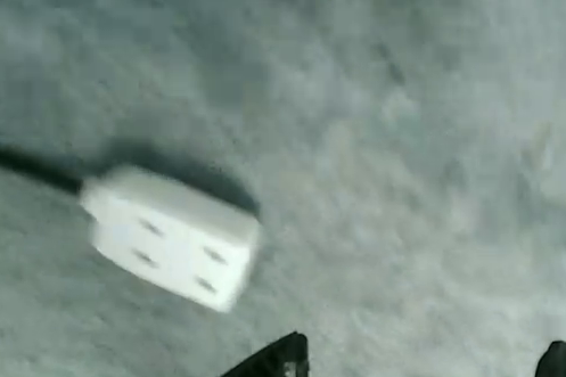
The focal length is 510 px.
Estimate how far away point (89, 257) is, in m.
0.189
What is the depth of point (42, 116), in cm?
16.5
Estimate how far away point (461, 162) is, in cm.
16.9
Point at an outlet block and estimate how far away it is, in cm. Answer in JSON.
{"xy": [172, 237], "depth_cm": 16.4}
